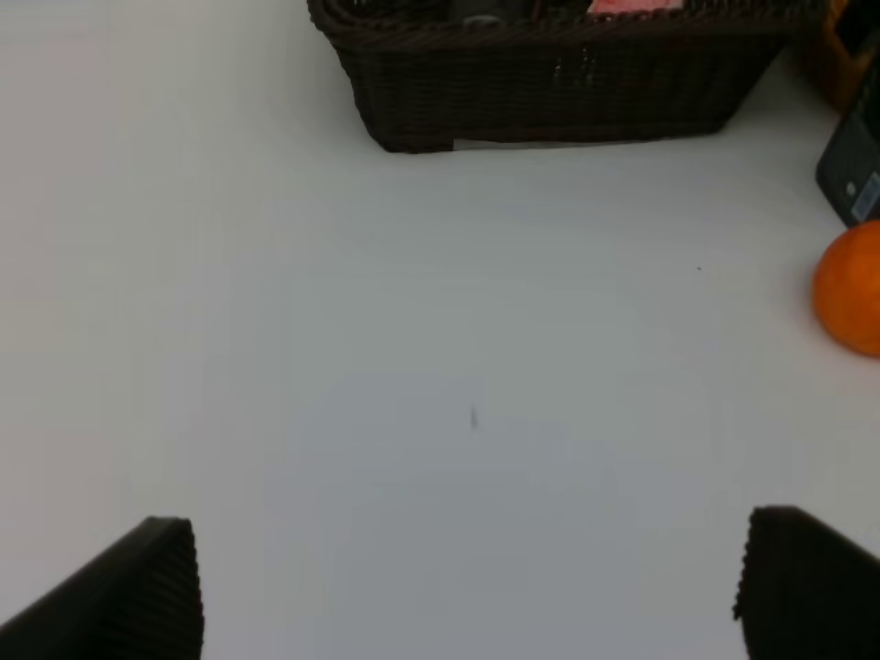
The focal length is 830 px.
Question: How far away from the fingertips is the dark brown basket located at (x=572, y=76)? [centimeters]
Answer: 41.9 cm

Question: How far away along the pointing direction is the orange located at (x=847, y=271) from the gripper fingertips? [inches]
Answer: 12.6 in

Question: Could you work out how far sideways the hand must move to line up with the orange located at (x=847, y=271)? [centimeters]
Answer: Right 21.1 cm

